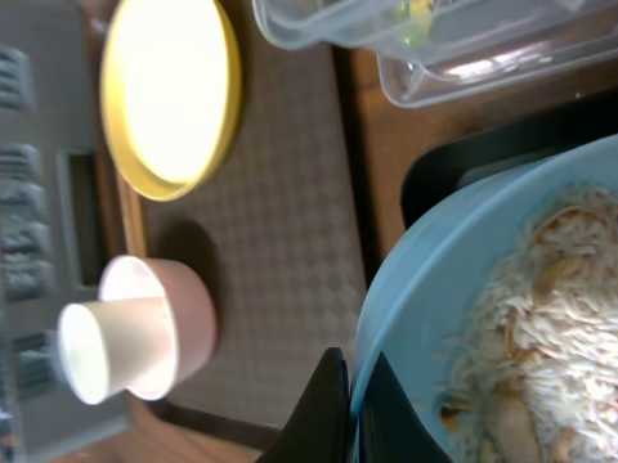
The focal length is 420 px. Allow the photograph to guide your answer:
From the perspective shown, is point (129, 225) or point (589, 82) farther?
point (129, 225)

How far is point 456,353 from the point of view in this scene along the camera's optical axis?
0.131 metres

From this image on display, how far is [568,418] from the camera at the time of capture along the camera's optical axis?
0.126 meters

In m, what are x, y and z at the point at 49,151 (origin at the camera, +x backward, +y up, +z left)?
(-0.451, 0.083, 0.265)

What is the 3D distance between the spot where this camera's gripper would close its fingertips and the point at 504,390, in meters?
0.067

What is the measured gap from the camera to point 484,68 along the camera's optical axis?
0.653 ft

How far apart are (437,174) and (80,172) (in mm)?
415

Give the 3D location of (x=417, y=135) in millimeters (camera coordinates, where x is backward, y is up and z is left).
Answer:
(-229, 54, -61)

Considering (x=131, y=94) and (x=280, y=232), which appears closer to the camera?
(x=280, y=232)

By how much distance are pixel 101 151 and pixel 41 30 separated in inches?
5.20

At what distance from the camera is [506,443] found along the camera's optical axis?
0.128m

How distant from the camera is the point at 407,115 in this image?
0.762ft

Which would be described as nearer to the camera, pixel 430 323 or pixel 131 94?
pixel 430 323

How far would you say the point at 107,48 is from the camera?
1.310 feet

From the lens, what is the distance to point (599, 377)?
122mm

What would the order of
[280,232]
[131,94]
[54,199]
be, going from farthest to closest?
1. [54,199]
2. [131,94]
3. [280,232]

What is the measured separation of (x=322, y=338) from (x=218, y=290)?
113 millimetres

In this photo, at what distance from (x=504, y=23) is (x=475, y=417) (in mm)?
164

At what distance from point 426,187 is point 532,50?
0.079 m

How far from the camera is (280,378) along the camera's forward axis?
31.9cm

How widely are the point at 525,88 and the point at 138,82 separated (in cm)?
34.5

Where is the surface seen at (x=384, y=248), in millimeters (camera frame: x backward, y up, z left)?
(-251, -10, -46)

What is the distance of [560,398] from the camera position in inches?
4.95

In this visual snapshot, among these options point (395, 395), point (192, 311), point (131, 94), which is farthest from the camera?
point (131, 94)

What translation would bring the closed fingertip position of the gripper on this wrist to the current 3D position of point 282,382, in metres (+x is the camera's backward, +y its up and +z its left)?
(-0.223, -0.080, 0.027)

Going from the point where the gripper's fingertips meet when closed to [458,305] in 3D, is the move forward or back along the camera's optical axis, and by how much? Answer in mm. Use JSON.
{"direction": "forward", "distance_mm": 32}

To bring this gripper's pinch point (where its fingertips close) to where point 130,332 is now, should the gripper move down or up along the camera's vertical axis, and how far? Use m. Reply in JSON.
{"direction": "down", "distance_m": 0.040}
